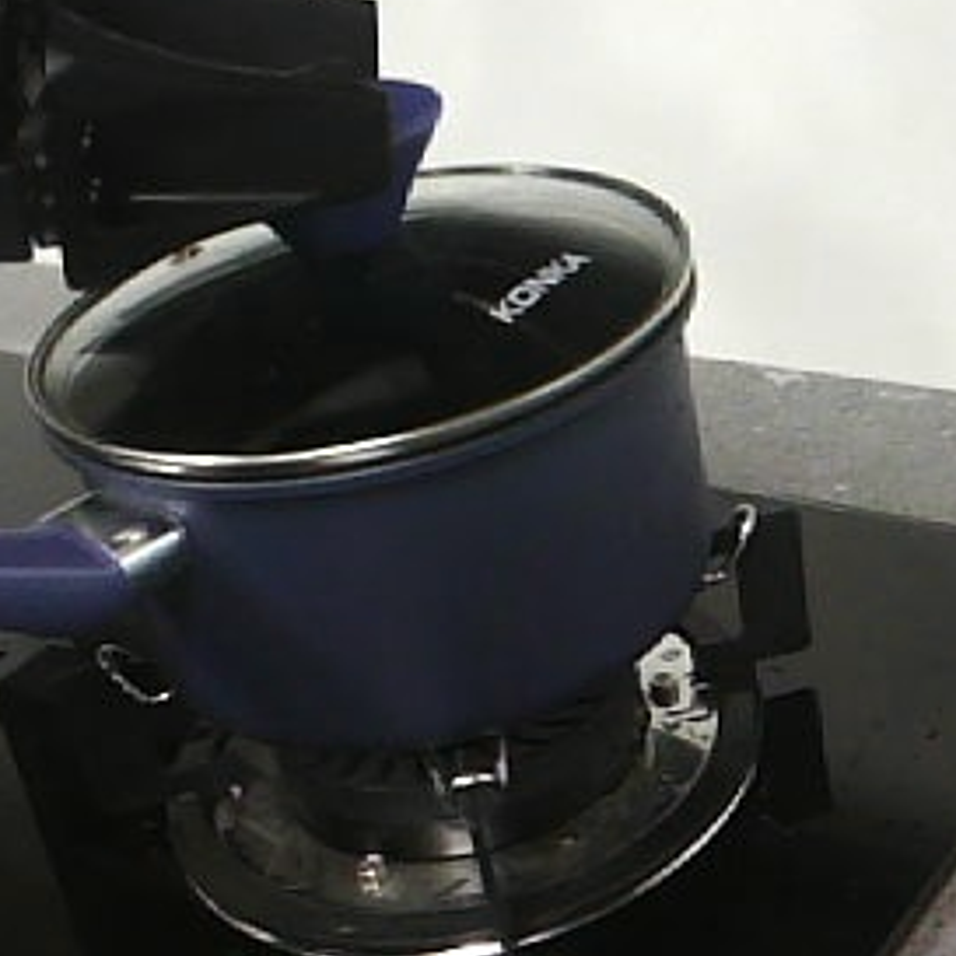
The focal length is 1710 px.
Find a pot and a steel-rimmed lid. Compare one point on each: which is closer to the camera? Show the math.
Pot: pixel (400, 502), depth ~ 38.2 cm
Steel-rimmed lid: pixel (250, 313), depth ~ 42.9 cm
Depths: 38.2 < 42.9
Closer to the camera: pot
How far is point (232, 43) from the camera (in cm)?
42.1
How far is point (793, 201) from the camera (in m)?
0.666
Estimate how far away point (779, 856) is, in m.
0.463
